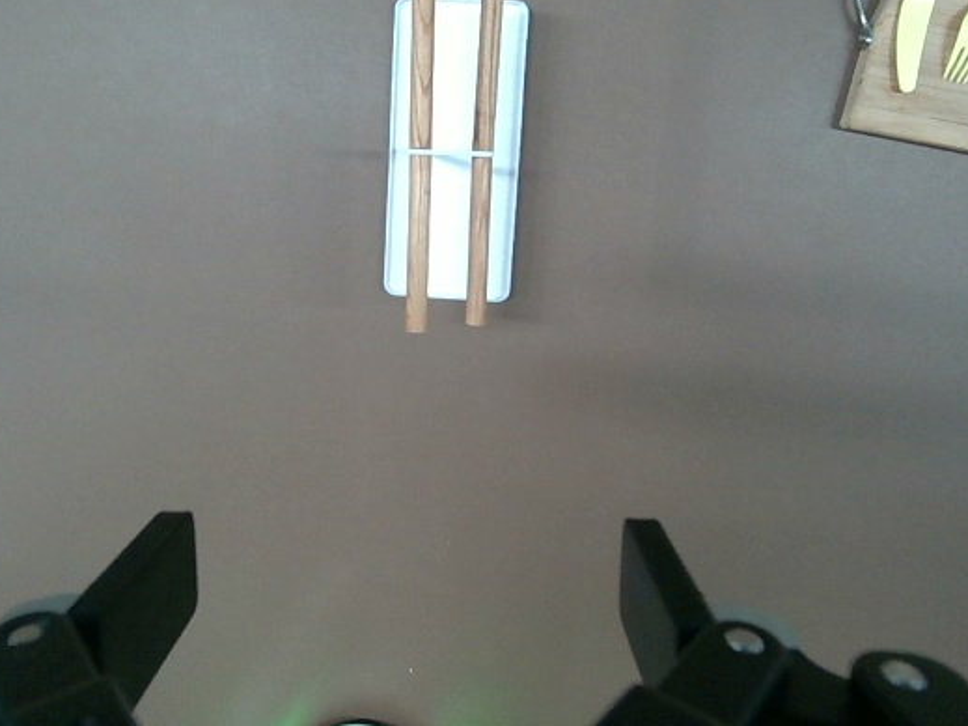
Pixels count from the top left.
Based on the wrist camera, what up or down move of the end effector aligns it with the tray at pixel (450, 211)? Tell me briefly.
It's 0.085 metres up.
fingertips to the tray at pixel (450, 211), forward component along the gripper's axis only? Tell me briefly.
Approx. 0.425 metres.
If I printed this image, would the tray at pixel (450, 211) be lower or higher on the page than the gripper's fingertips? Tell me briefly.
The tray at pixel (450, 211) is higher in the image.
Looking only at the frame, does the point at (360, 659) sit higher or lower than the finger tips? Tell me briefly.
The point at (360, 659) is lower in the frame.
